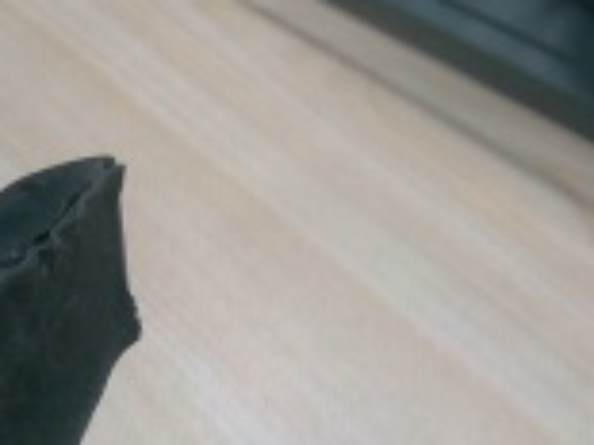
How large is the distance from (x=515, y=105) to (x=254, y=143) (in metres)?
0.09

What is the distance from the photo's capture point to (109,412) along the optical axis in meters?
0.20

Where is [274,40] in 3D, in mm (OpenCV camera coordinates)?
(-8, -67, 304)

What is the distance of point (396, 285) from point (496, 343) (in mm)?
30

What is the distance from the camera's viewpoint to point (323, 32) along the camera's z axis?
305 millimetres

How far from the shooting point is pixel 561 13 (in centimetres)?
25.9

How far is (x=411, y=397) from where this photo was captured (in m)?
0.19

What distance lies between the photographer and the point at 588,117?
0.791 feet

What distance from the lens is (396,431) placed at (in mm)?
185

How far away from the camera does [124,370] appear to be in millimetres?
205

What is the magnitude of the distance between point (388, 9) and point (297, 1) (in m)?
0.05

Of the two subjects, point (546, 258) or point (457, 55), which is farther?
point (457, 55)

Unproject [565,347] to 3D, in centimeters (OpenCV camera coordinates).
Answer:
(6.4, 2.9, 19.6)

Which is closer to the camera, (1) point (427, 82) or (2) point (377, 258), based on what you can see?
(2) point (377, 258)

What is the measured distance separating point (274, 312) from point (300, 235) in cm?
2.7

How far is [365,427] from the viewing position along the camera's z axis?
18.7 cm

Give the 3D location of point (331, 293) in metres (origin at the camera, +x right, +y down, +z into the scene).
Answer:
(0.009, 0.018, 0.214)

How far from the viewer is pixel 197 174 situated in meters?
0.25

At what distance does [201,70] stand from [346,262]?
0.11 metres

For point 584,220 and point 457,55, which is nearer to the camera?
point 584,220

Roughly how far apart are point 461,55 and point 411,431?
0.14m
